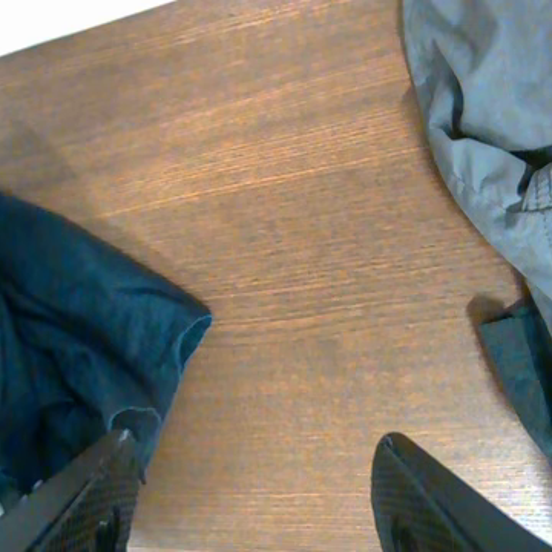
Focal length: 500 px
The fabric located at column 23, row 339 sits 31.0 cm from the gripper's fingertips.
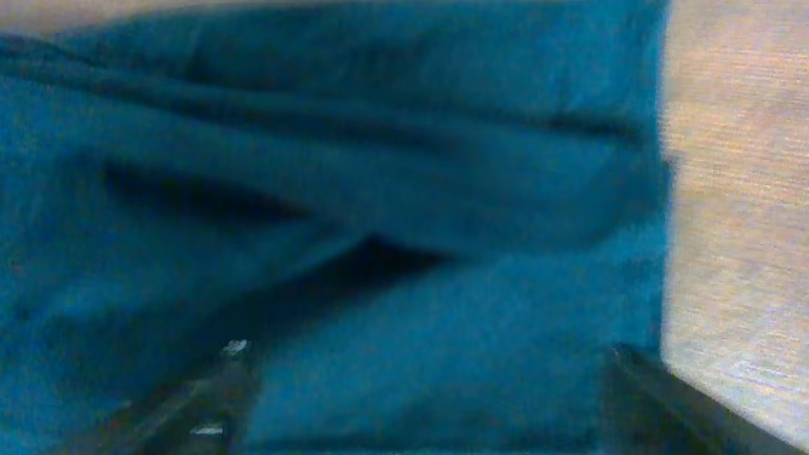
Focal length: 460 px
The fabric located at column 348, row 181 sits 11.9 cm from the gripper's fingertips.
